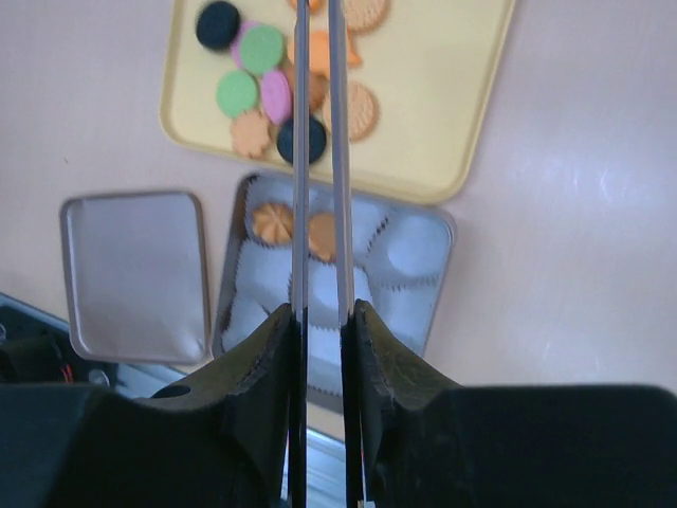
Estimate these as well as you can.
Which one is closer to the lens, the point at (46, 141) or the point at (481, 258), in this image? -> the point at (481, 258)
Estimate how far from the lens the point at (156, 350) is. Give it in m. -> 0.459 m
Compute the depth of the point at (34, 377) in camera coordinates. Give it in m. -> 0.473 m
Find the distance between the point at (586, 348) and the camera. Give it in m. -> 0.336 m
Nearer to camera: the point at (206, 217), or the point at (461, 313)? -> the point at (461, 313)
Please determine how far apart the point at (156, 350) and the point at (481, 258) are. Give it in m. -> 0.355 m
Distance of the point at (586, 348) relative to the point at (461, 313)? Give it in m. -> 0.101 m
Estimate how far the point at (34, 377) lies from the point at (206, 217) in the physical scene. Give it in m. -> 0.283 m
